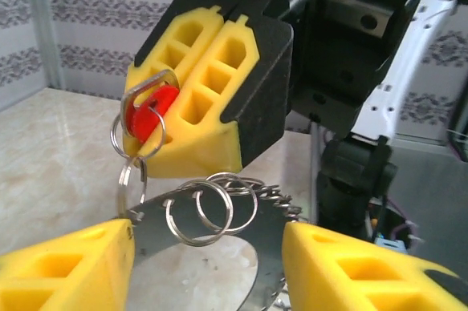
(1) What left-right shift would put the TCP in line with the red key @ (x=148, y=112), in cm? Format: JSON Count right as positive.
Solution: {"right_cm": -2}
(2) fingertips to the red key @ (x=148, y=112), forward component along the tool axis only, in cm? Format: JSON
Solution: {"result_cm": 3}
